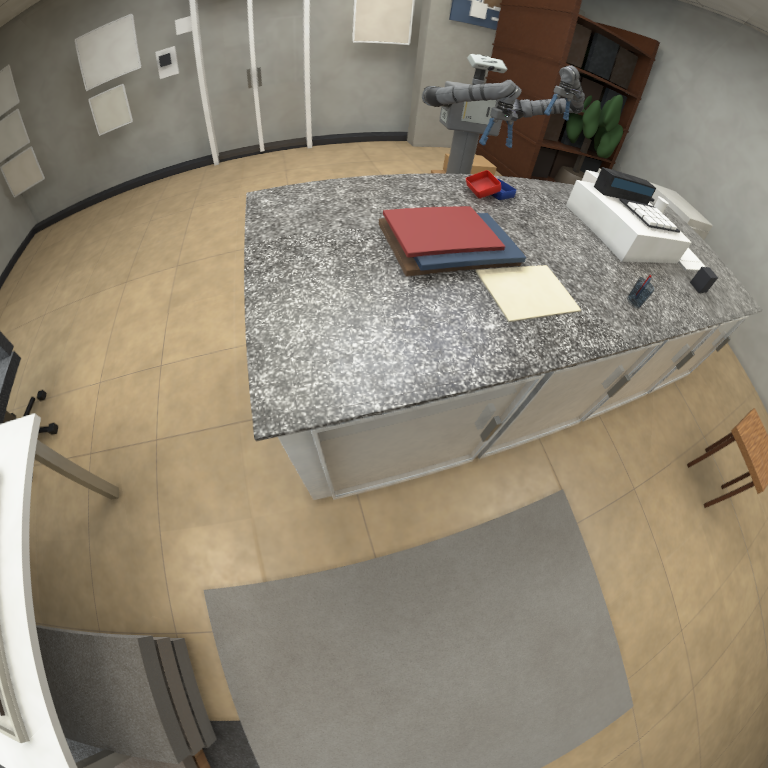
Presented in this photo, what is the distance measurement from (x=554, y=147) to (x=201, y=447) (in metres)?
4.243

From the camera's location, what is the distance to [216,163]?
3344 millimetres

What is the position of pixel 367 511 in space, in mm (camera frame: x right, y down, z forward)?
(-74, 572, 1465)

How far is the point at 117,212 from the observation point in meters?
2.827

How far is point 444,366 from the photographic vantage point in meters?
0.812

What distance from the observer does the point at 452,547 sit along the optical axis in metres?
1.382

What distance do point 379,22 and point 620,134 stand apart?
3006mm

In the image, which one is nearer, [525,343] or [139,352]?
[525,343]

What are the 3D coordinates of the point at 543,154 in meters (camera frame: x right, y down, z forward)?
(1.825, -2.626, 3.012)

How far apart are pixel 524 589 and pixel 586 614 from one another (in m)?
0.396

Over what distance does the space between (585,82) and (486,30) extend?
1.385m

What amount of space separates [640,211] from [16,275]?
584.5cm

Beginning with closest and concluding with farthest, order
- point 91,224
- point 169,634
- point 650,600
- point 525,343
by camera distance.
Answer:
point 525,343 → point 169,634 → point 650,600 → point 91,224

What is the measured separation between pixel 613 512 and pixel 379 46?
5331mm

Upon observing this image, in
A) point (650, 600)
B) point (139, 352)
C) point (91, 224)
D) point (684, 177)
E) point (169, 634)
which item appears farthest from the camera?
point (91, 224)

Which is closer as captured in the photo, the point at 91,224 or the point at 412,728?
the point at 412,728

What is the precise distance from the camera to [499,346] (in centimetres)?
85.9

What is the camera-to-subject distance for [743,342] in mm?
2175

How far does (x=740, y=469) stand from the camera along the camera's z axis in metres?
1.620

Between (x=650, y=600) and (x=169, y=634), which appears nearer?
(x=169, y=634)

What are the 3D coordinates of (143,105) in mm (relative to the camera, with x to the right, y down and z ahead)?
(-3010, -3485, 2501)

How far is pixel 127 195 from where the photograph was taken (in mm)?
3057

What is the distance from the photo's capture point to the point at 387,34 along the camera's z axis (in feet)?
8.126
